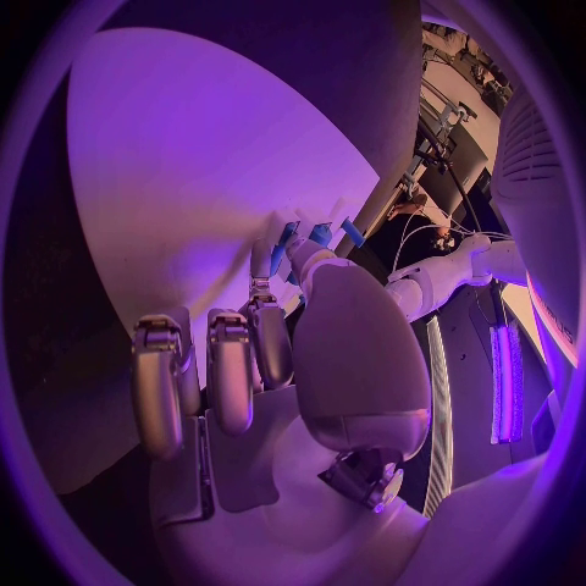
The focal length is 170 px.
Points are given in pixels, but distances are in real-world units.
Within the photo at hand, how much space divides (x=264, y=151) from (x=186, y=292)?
0.083 meters

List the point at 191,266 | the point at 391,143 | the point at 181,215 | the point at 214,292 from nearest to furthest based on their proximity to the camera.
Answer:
the point at 181,215
the point at 191,266
the point at 214,292
the point at 391,143

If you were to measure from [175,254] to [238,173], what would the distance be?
4.6 centimetres

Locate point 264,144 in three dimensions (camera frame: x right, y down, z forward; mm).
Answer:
(-12, -61, 71)

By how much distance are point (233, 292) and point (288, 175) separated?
9.3cm

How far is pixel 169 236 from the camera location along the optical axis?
63 mm

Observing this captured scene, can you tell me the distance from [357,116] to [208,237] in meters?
0.141

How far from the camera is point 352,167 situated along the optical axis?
153mm

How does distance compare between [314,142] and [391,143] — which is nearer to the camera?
[314,142]

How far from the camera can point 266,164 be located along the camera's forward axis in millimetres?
81

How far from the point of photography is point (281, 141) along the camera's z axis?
76 mm

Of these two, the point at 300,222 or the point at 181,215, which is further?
the point at 300,222

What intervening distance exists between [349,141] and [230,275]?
0.464ft

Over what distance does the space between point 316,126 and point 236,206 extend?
0.066 m

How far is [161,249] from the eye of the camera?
64 mm

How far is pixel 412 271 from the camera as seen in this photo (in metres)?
0.333

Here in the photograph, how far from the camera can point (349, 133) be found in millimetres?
111

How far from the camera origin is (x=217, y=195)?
0.072 metres

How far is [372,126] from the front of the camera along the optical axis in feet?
0.419

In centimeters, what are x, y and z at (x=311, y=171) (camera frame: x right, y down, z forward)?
(1.8, -7.5, 11.4)

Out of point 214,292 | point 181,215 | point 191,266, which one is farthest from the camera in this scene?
point 214,292

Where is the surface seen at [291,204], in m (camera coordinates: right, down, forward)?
(0.002, -0.056, 0.124)

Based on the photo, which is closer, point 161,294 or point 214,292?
point 161,294
